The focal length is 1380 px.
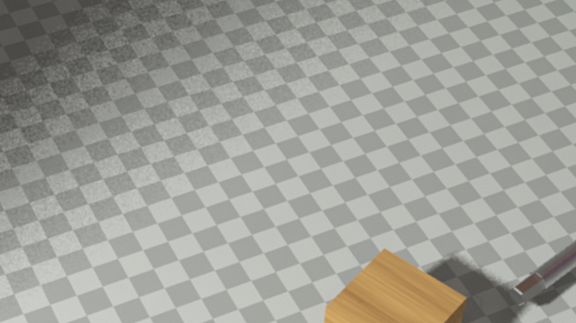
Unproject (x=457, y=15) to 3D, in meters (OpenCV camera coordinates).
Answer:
(0.067, -0.058, 0.549)

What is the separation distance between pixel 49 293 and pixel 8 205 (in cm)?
4.2

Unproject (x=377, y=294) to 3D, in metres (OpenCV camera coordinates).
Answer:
(0.027, 0.040, 0.409)

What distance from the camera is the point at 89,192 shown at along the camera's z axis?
473 millimetres

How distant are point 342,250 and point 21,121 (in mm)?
127

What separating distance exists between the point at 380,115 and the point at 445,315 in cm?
12.0

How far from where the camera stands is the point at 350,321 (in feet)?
1.32

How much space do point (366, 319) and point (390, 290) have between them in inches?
0.54

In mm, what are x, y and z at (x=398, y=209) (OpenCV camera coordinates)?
(38, 17, 474)

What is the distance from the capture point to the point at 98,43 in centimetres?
52.7

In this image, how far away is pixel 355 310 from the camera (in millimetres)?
404

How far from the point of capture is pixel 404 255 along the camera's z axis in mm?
460

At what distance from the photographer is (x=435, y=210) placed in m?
0.47

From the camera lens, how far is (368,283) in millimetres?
412

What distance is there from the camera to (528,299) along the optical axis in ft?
1.42

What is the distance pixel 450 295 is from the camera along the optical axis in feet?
1.34
